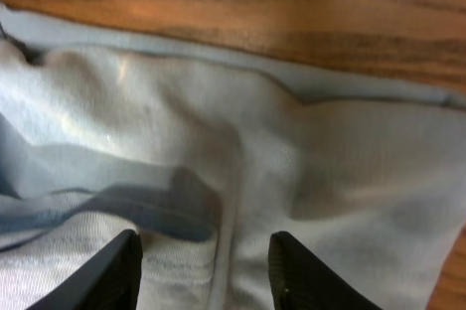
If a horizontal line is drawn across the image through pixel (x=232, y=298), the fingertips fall above it.
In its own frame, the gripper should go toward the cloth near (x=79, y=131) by 5 cm to the left and 2 cm up.
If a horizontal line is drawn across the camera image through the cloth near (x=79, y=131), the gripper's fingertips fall below it.
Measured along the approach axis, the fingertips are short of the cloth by 4 cm.
